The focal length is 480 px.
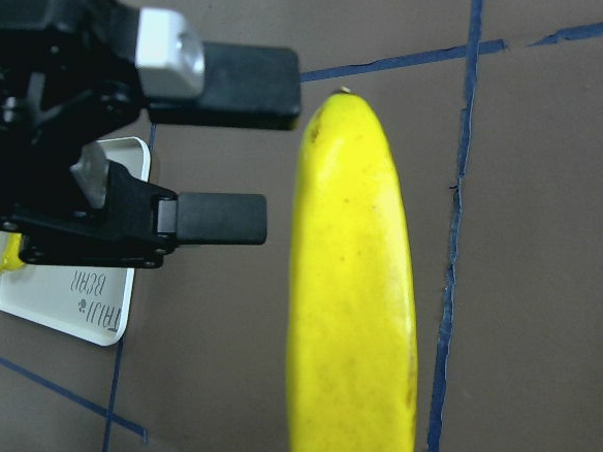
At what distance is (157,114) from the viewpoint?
0.498 feet

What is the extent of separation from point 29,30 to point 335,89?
14.10 inches

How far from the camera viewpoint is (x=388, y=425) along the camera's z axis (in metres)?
0.116

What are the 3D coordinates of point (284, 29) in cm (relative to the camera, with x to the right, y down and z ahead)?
(-1.8, -20.7, 50.4)

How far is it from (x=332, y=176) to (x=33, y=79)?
0.314ft

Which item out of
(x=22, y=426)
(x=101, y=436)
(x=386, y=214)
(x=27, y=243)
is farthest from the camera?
(x=22, y=426)

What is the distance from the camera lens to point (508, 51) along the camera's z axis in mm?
366

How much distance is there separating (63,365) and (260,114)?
25.06 inches

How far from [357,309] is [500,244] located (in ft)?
0.869

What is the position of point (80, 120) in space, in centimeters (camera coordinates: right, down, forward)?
(-6.9, -3.3, 14.9)

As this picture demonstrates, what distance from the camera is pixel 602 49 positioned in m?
0.329

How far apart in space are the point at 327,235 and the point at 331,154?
23mm

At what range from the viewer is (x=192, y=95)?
14.8cm

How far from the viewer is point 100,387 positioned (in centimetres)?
60.1

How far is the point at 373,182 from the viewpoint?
0.127 m

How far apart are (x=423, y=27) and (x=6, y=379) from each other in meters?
0.776

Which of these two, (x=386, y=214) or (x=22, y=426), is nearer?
(x=386, y=214)

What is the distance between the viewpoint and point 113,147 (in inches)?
25.87

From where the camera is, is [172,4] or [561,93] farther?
[172,4]

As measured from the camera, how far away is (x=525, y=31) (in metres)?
0.360

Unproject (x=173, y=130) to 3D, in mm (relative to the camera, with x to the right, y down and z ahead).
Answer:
(-157, -118, 588)

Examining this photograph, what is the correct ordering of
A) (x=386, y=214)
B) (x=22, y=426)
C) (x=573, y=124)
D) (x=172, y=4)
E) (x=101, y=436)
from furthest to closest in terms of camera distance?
1. (x=22, y=426)
2. (x=172, y=4)
3. (x=101, y=436)
4. (x=573, y=124)
5. (x=386, y=214)

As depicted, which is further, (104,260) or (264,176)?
(264,176)
